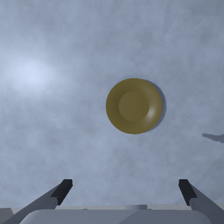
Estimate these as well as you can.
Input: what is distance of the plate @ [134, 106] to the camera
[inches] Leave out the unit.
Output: 15
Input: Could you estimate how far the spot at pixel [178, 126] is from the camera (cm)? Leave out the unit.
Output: 37
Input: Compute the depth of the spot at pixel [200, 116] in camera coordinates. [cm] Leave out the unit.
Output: 36
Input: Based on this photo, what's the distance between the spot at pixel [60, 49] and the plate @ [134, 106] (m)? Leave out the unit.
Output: 0.23
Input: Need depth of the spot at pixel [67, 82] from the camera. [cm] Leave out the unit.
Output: 40
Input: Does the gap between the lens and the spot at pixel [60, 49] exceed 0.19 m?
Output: yes
